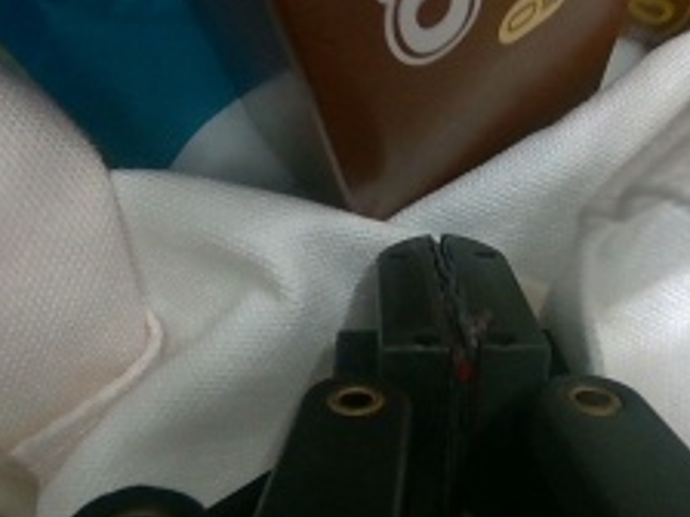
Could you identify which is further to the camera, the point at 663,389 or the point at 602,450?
the point at 663,389

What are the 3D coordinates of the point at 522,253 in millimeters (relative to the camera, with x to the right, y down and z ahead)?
(26, -1, 98)

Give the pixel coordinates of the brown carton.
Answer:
[445,29]

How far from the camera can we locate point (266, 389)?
100mm

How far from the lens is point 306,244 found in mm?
97

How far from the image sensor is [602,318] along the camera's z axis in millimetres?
85

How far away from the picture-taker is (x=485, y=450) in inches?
3.00

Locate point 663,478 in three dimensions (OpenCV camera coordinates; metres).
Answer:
(0.029, 0.020, 0.059)

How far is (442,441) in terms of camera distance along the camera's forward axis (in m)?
0.077

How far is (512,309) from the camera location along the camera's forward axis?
8.0 cm

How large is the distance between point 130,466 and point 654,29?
0.412 feet

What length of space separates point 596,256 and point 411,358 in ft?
0.093

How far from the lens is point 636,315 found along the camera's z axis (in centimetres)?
8.6

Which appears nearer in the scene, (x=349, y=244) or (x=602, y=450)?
(x=602, y=450)

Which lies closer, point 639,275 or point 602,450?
point 602,450

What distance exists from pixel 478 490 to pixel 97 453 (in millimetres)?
57

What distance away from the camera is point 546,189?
9.5 centimetres
